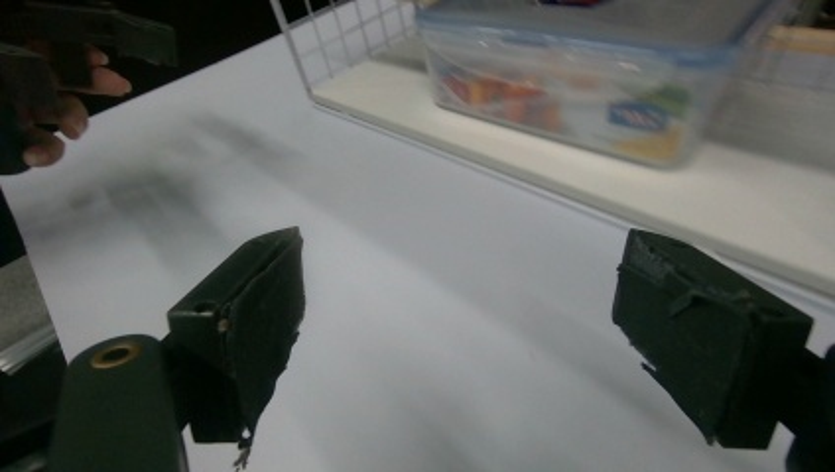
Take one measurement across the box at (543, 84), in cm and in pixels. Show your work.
True size ≈ 17.9 cm
Edge pixels: (434, 84), (729, 84)
Size in pixels = 729 - 434 = 295 px
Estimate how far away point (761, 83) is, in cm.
28.0
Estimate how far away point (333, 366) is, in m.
0.20
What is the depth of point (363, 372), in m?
0.20
